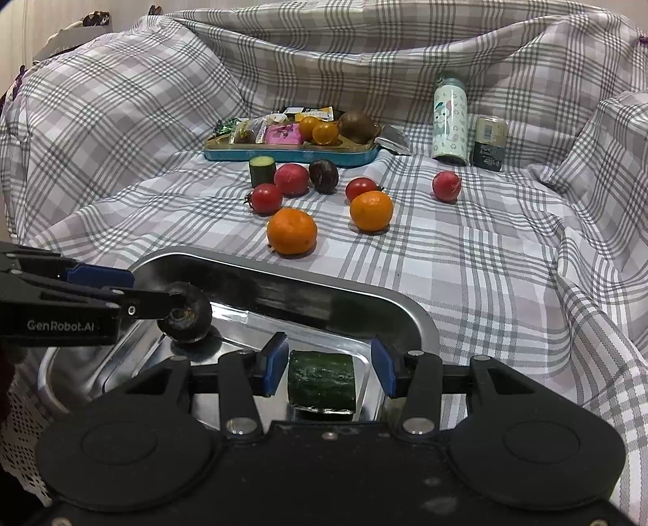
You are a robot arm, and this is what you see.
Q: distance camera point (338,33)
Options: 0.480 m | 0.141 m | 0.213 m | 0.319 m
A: 0.480 m
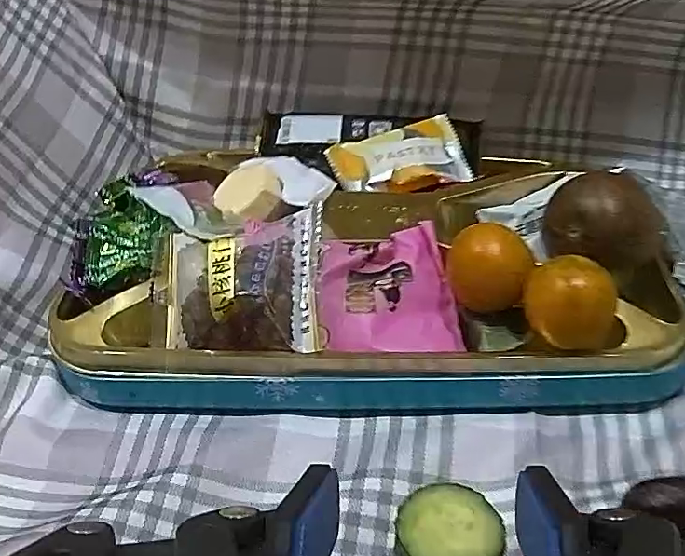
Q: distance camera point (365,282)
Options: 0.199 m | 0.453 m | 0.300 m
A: 0.300 m
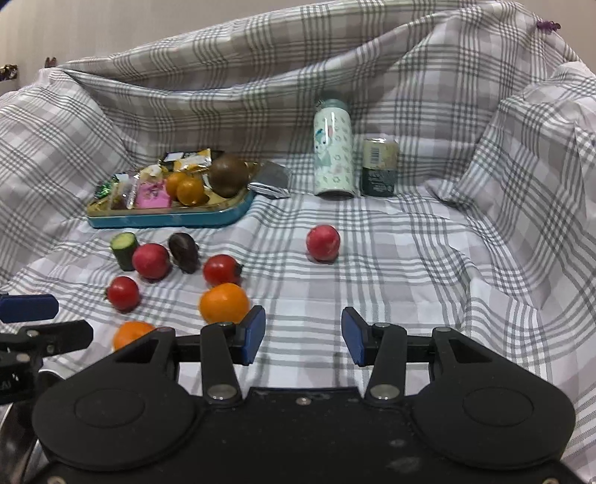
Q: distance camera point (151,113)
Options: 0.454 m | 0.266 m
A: 0.454 m
